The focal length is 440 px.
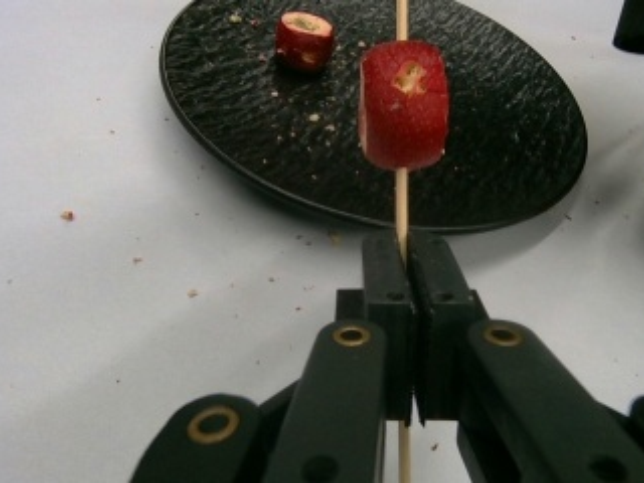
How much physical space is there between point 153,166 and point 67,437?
10.5cm

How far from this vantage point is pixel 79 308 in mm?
145

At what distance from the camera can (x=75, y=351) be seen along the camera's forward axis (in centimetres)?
13.6

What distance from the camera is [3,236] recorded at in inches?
6.20

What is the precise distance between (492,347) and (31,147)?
0.192 meters

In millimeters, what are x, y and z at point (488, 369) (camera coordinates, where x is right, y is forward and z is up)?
(24, 61, -18)

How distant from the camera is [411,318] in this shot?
7.8 centimetres

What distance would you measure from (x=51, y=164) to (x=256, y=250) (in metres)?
0.089

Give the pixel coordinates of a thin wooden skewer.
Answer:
(399, 202)

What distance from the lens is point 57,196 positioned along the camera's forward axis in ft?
0.560

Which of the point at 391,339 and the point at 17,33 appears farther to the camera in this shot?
the point at 17,33

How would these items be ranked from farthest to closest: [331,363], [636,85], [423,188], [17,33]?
1. [636,85]
2. [17,33]
3. [423,188]
4. [331,363]

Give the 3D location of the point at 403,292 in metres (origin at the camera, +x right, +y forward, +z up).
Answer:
(0.015, 0.079, -0.009)

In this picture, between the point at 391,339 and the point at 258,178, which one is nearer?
the point at 391,339

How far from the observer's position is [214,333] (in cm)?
14.5

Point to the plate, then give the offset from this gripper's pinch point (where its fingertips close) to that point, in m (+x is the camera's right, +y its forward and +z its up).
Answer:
[492,129], offset (0.068, 0.103, 0.064)

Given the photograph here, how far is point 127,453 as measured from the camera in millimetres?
121

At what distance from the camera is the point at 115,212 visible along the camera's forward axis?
0.169m

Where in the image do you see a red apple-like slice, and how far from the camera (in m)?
[405, 103], 0.079 m

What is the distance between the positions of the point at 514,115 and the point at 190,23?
169mm
